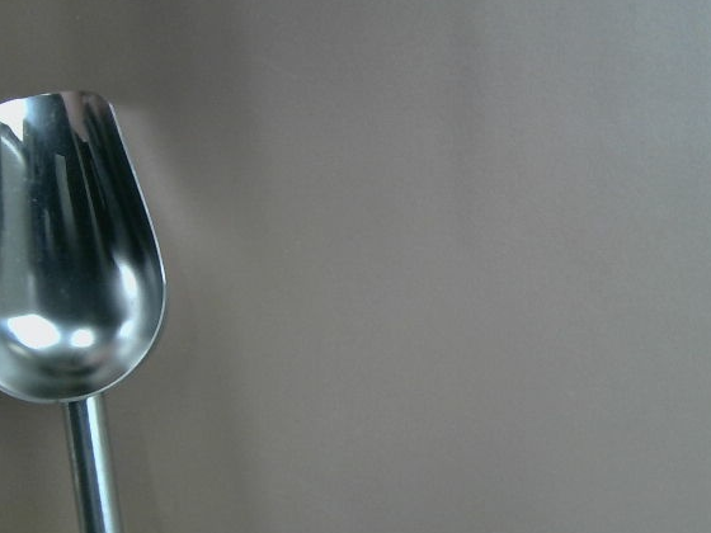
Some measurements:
1. What is the distance between the camera and the point at (464, 461)? I need it in inches. No need to be exact. Digits only.
13
2. what is distance of the point at (384, 400) to the camera
I need it in inches. No need to be exact. Digits only.
13
3. Work out how far the point at (34, 111) is from the camera's viewpoint. I need it in inches. No need to be exact. Digits only.
11
4. At what distance from the camera does the point at (466, 37) appear? I need it in inches. No need to be exact. Digits only.
12
5. Need depth of the point at (78, 0) from the camera. I need it in inches. No need to be exact. Digits only.
11
6. Estimate depth: the point at (189, 392). I need it in inches. No need to be exact. Digits only.
13
7. How far apart are the point at (85, 274) and the point at (189, 392) in real space, point to point? I need it in inches. No need to be exact. Digits only.
3
